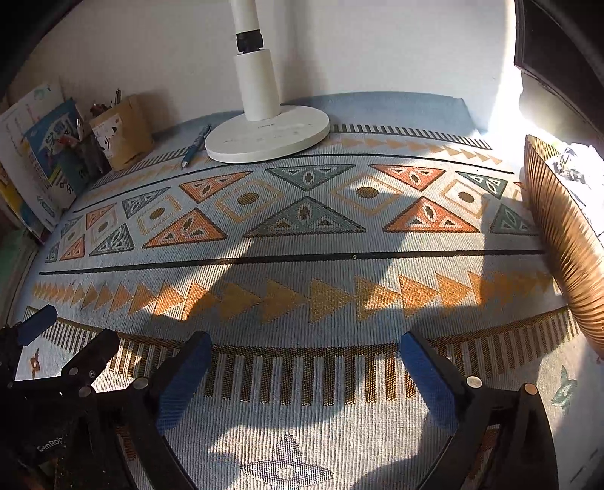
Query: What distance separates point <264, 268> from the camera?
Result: 14.6 cm or so.
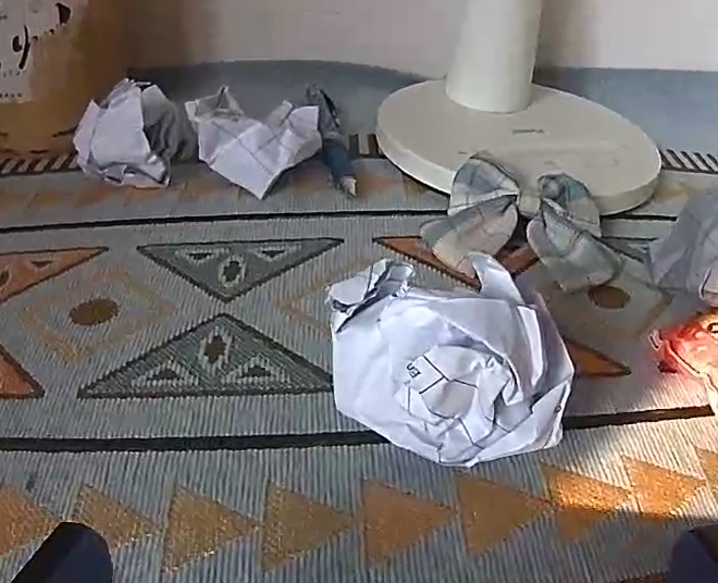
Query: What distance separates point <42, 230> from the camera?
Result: 28.2 cm or so.
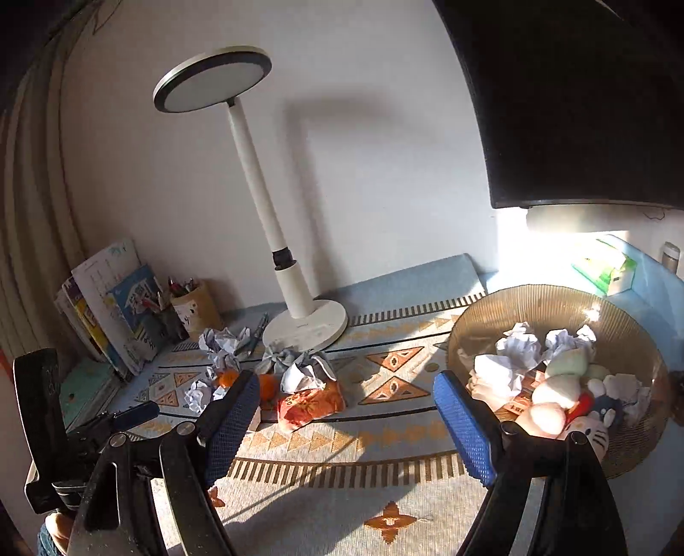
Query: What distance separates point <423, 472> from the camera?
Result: 20.4 cm or so.
